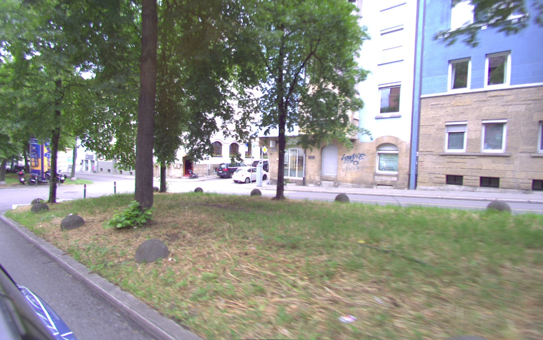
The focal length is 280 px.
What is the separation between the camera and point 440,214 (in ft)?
21.1

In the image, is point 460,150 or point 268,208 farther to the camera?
point 460,150

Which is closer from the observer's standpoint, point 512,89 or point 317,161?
point 512,89

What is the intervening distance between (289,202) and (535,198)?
423 inches

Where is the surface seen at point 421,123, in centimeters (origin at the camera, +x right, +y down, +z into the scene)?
(882, -255, 1612)

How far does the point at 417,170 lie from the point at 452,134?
101 inches

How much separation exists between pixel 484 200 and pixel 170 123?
13220mm

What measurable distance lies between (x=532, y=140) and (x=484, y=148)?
1.83 meters

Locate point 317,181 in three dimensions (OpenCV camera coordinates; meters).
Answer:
(3.65, 0.88, 20.65)

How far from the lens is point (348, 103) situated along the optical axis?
7.05m

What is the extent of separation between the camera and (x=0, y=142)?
20617mm

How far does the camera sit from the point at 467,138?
14.8m

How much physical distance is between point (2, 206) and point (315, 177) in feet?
57.6

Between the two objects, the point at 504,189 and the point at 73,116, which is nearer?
the point at 73,116

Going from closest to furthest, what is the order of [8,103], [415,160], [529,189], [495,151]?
[8,103]
[529,189]
[495,151]
[415,160]

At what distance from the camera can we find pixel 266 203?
349 inches

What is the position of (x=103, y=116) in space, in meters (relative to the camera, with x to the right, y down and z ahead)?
(-7.12, -2.23, 12.26)

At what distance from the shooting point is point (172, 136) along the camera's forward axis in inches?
361

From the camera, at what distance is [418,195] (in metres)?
14.1

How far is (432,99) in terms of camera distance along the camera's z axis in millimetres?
15758

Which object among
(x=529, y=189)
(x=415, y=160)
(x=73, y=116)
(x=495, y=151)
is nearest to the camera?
(x=73, y=116)

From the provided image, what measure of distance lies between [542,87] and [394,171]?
7.56m

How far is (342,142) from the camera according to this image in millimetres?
9538
